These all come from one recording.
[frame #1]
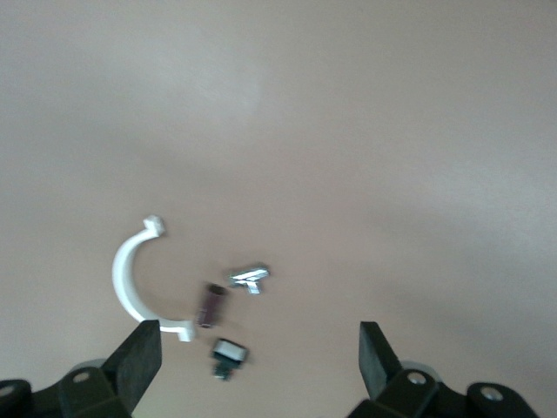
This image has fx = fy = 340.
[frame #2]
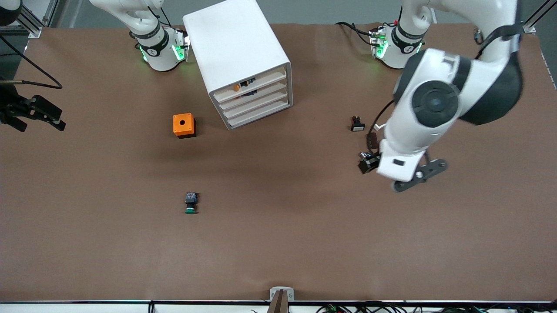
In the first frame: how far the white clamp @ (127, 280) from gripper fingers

around 43.9 cm

